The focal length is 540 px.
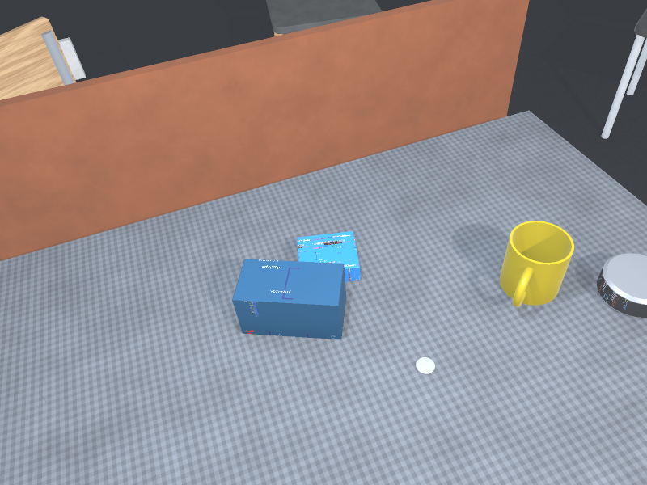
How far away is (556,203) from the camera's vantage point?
0.825m

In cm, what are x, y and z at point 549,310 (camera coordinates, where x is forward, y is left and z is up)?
(68.8, -29.0, -8.8)

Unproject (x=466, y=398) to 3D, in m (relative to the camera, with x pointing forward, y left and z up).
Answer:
(0.612, -0.163, -0.178)

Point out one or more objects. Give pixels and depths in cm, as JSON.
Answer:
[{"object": "coin", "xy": [425, 365], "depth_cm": 64.3}, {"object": "box", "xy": [291, 298], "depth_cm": 64.1}, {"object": "mug", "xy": [531, 272], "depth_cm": 64.6}]

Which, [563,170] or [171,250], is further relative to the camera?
[563,170]

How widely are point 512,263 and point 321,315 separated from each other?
0.248m

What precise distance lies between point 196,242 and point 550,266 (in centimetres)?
50.1

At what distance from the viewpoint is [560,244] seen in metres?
0.687

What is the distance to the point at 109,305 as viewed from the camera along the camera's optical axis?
2.457ft

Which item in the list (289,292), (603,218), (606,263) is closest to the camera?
(289,292)

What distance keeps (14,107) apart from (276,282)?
45.7 cm

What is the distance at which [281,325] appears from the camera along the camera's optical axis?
0.673 metres

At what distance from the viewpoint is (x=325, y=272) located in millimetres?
666

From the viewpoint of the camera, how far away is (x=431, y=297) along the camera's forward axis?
0.717m

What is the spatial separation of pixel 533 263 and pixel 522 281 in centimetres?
2.7

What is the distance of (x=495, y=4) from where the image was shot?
0.915 metres

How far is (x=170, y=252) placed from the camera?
0.812 metres
